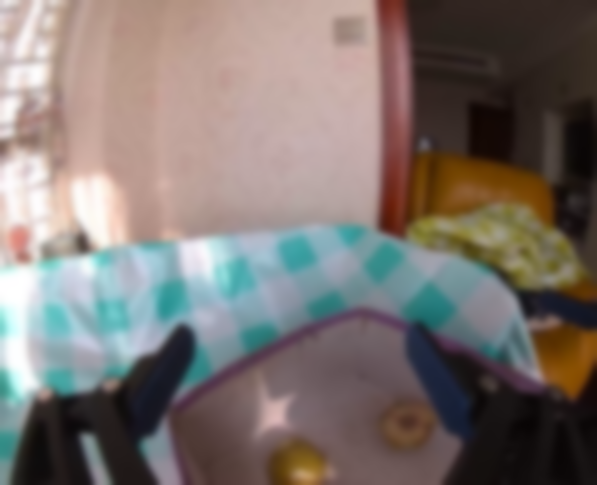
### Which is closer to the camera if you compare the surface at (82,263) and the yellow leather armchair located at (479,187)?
The surface at (82,263)

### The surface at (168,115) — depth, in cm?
Roughly 80.1 cm

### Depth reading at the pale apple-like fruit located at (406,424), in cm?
Roughly 22.2 cm

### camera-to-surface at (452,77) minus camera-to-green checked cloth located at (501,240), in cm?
Roughly 257.4 cm

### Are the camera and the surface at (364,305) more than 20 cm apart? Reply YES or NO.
YES

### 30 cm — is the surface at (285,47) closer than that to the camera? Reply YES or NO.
NO

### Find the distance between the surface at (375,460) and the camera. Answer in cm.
Roughly 20.9 cm

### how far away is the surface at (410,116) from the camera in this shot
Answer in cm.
Roughly 55.1 cm

